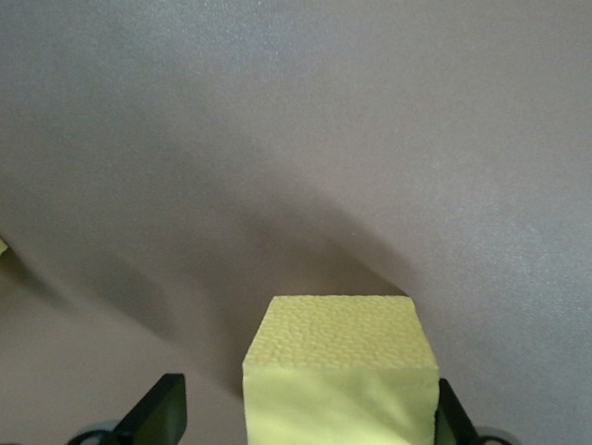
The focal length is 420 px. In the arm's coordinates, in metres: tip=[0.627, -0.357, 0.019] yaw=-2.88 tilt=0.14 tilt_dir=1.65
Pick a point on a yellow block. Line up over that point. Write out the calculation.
Yellow block: at (338, 395)
Where the gripper would land: (305, 399)
Offset right in the picture ≈ 0.014 m
Offset up in the picture ≈ 0.025 m
Picture right, in the arm's axes = (cos(yaw), sin(yaw)) = (cos(-2.88), sin(-2.88)) = (-0.966, -0.259)
Picture up, in the arm's axes = (-sin(yaw), cos(yaw)) = (0.259, -0.966)
Move = offset right × picture right + offset up × picture up = 0.014 × (-0.966, -0.259) + 0.025 × (0.259, -0.966) = (-0.007, -0.028) m
New position = tip + move = (0.627, -0.357) + (-0.007, -0.028) = (0.620, -0.385) m
Length of the move = √((-0.007)² + (-0.028)²) = 0.029 m
Lined up to begin with (within 0.02 m)? 0.029 ≥ 0.02, so no
